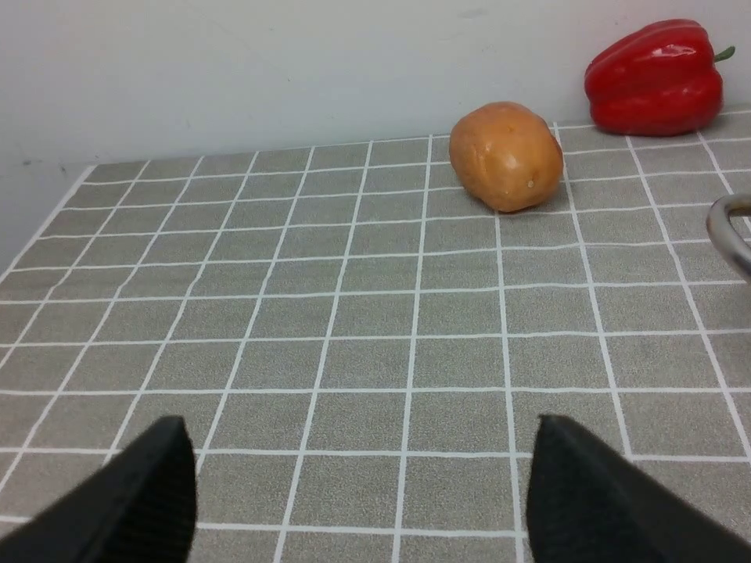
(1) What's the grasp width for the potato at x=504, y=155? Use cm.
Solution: Around 6.2 centimetres
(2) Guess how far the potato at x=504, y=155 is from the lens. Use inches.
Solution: Around 16.8 inches
